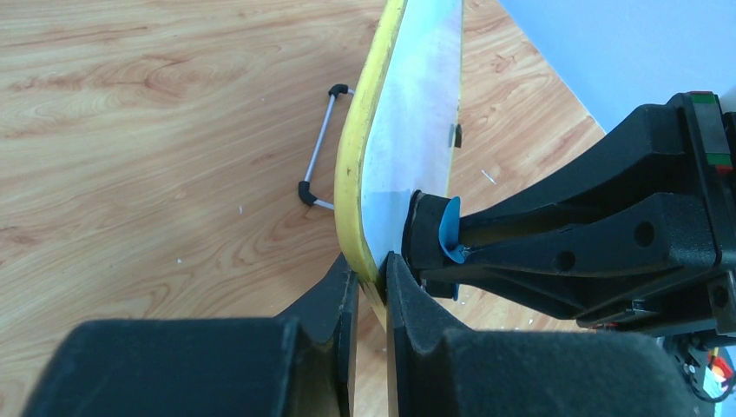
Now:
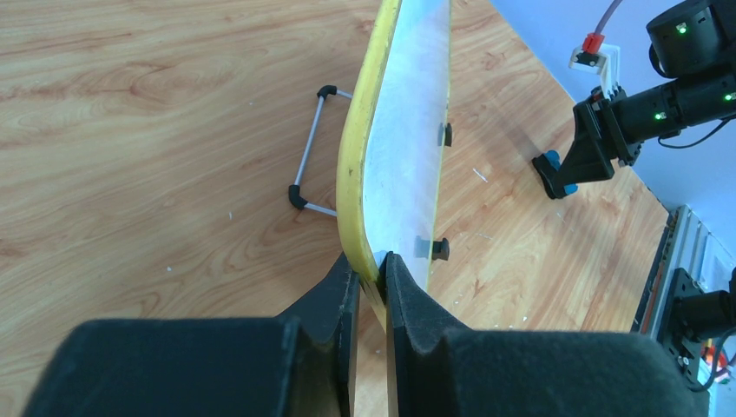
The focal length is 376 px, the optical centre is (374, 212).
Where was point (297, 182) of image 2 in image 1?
[307, 179]
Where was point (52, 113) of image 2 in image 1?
[68, 103]
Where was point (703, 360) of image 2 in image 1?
[709, 368]
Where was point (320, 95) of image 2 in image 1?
[331, 94]
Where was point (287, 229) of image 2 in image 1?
[297, 225]
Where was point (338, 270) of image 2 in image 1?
on the gripper
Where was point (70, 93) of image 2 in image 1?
[86, 84]
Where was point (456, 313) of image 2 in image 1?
[461, 314]
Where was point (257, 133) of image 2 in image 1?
[268, 128]
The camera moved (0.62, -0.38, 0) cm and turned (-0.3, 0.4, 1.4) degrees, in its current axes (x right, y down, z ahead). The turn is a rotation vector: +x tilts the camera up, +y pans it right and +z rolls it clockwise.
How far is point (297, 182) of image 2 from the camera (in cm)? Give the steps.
In image 1: (307, 179)
Lens distortion: small
Without the rotation = (307, 179) rotated by (0.3, -0.4, -1.4) degrees = (303, 179)
Disparity in x = 303 − 297 = 6 px, too small to triangulate
Depth ≈ 35.5 cm
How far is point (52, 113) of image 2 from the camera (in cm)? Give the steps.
In image 1: (68, 103)
Lens distortion: small
Without the rotation = (68, 103) rotated by (0.3, -0.4, -1.4) degrees = (61, 108)
Disparity in x = 61 − 52 = 9 px, too small to triangulate
Depth ≈ 28.3 cm
